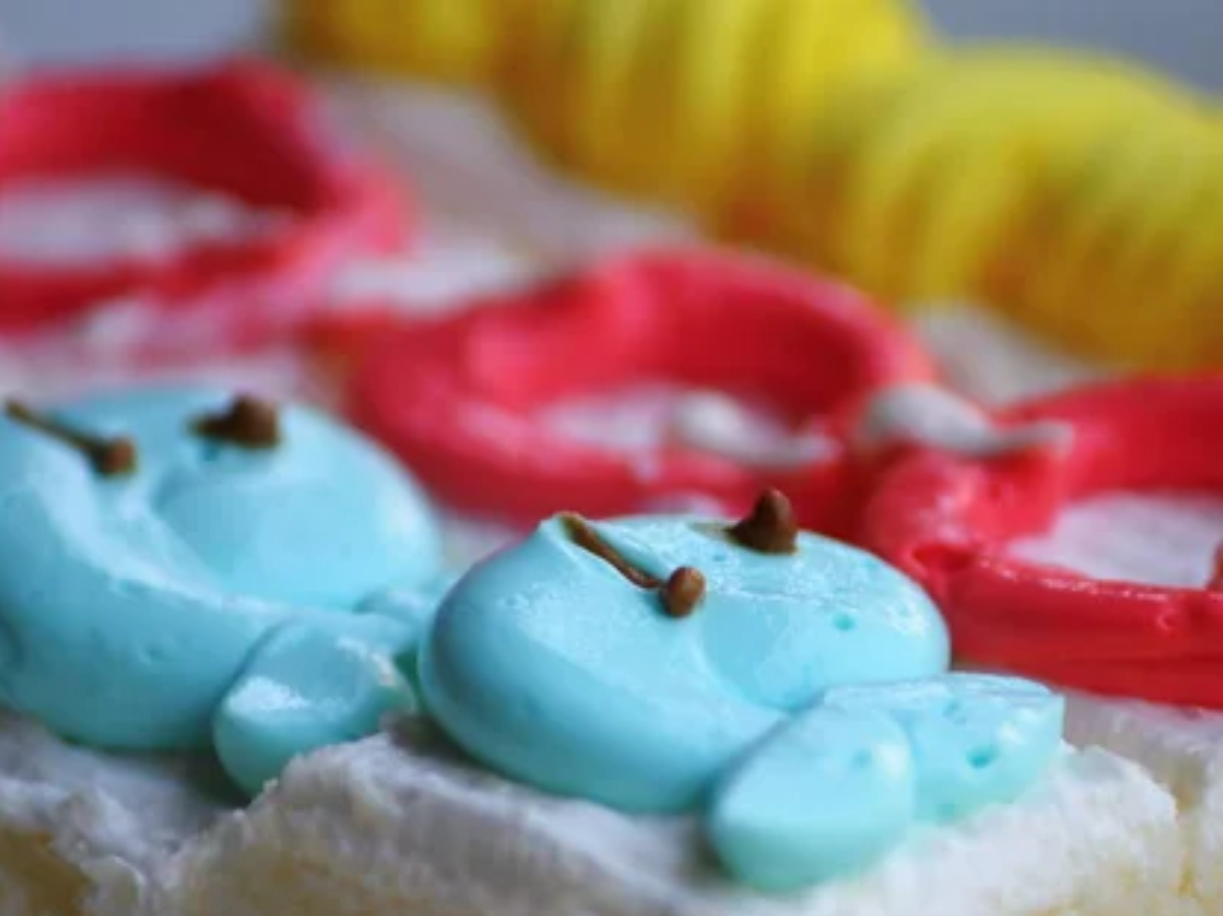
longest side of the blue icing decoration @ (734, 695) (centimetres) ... 3.3
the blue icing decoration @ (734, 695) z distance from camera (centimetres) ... 19.4
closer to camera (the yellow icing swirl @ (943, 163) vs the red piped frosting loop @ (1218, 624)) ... red piped frosting loop
